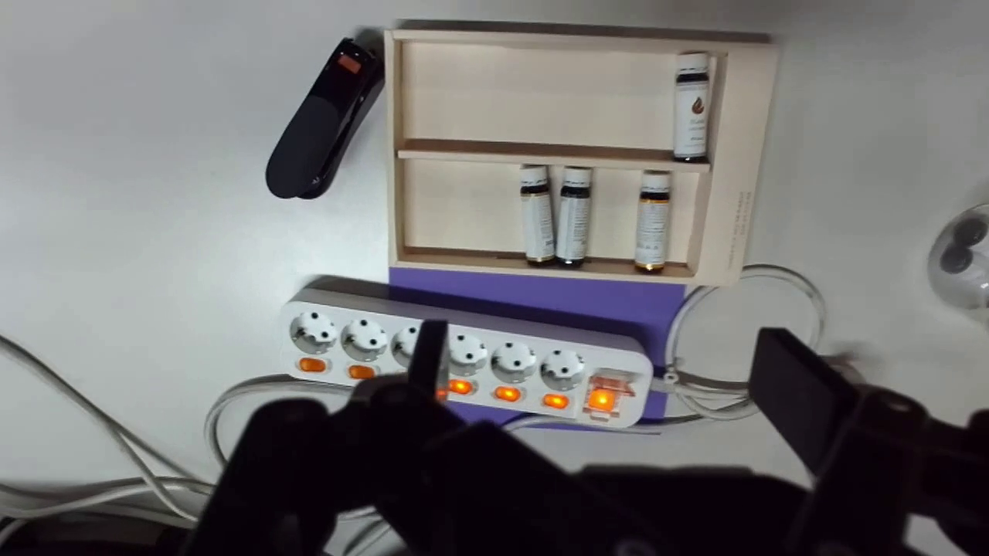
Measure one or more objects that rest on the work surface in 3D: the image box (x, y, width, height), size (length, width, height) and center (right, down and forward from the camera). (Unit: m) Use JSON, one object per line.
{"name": "black stapler", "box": [266, 39, 118, 160], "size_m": [0.122, 0.041, 0.052], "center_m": [-0.124, -0.117, 0.430]}

